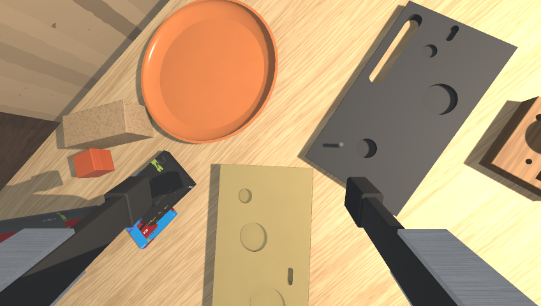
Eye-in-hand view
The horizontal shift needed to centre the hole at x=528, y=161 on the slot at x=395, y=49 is 0.171 m.
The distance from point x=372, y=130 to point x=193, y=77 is 0.249 m.
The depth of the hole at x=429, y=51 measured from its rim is 0.004 m.
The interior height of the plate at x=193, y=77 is 0.013 m.
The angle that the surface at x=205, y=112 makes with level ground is 0 degrees.
